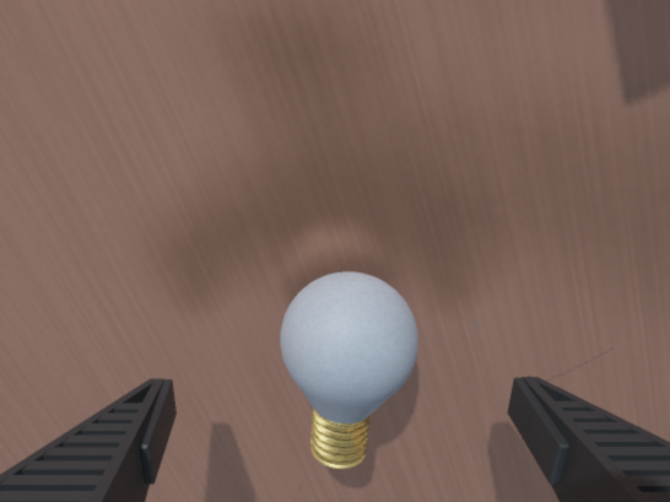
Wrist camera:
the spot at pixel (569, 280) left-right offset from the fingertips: Right: 2.2 inches
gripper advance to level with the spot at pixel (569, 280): 1.0 inches
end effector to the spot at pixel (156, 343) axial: 1.0 inches
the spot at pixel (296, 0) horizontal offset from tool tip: Left: 0.4 inches
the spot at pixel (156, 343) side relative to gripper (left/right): Left
